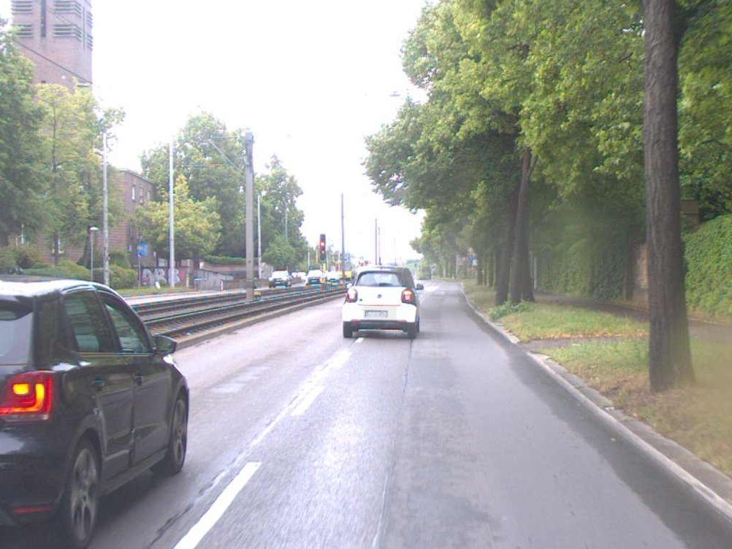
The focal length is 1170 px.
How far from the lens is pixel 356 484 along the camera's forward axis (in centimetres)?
839

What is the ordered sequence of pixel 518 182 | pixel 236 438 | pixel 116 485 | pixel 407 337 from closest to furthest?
1. pixel 116 485
2. pixel 236 438
3. pixel 407 337
4. pixel 518 182

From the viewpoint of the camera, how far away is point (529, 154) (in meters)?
33.4

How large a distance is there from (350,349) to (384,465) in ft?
42.1

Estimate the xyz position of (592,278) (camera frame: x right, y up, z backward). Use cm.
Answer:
(1003, -17, -5106)

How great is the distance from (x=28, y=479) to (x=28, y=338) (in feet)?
2.16

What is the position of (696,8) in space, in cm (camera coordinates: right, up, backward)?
(355, 273, -1232)

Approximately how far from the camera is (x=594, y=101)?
31.0 m

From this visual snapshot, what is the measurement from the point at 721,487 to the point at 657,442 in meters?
1.97

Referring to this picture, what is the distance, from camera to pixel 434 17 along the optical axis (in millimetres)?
44221

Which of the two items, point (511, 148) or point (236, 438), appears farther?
point (511, 148)

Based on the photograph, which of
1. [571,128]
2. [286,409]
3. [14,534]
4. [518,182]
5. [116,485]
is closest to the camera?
[14,534]

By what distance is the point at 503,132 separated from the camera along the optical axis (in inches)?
1546

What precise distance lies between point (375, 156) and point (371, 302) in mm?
19845

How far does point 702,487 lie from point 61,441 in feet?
14.8

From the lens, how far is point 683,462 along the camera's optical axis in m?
8.70

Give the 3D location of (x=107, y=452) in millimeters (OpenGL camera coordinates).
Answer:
(-1458, -960, -6735)

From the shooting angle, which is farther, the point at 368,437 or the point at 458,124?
the point at 458,124

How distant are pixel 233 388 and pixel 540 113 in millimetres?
17383

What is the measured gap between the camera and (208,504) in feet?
25.2

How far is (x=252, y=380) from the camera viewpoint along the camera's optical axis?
1607cm

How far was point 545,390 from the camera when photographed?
1474cm
